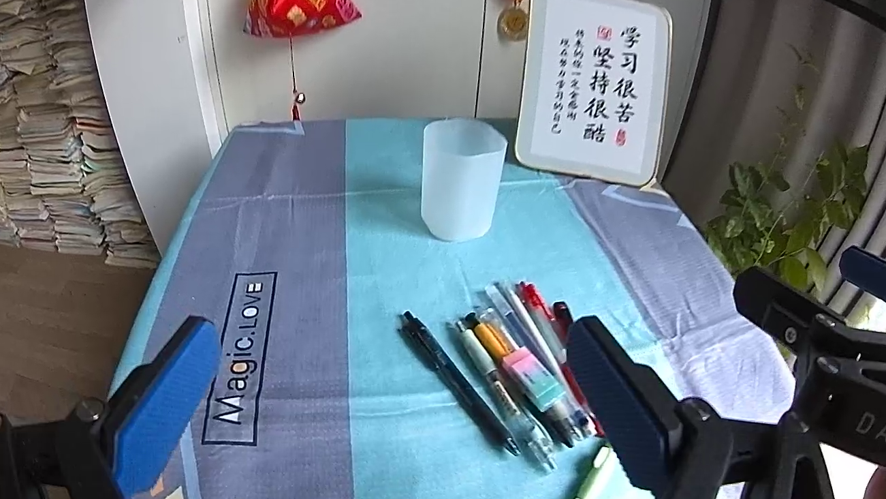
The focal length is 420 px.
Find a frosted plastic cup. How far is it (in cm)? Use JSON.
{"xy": [451, 203], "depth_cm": 37.4}
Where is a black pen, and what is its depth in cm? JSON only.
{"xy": [493, 428], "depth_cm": 24.3}
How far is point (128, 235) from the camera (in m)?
1.004
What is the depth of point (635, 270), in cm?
36.3
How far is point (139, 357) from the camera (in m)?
0.269
